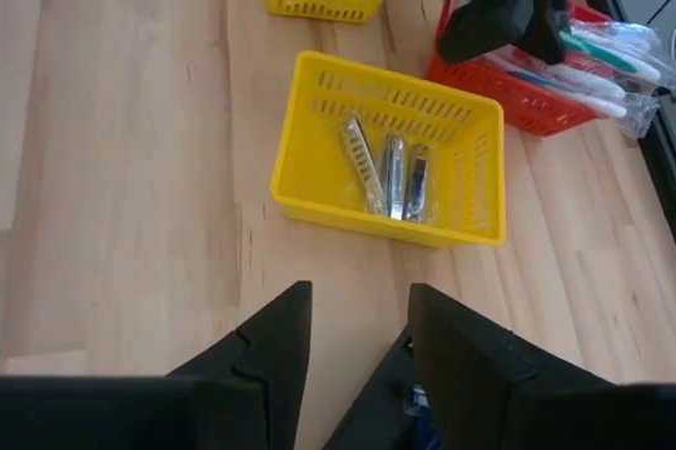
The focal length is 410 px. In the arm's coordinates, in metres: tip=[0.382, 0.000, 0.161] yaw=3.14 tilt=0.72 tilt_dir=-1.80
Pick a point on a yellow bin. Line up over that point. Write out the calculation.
Yellow bin: at (443, 118)
Where the gripper would land: (296, 341)
Offset right in the image ≈ 0.106 m
Offset up in the image ≈ 0.165 m
Image right, in the arm's axes = (cos(yaw), sin(yaw)) = (cos(3.14), sin(3.14)) = (-1.000, 0.002)
Image up, in the arm's axes = (-sin(yaw), cos(yaw)) = (-0.002, -1.000)
Move = offset right × image right + offset up × image up = 0.106 × (-1.000, 0.002) + 0.165 × (-0.002, -1.000) = (-0.106, -0.165) m
New position = tip + move = (0.382, 0.000) + (-0.106, -0.165) = (0.276, -0.165) m
Length of the move = √((-0.106)² + (-0.165)²) = 0.196 m
Lined up before the move (within 0.02 m)? 0.196 ≥ 0.02, so no
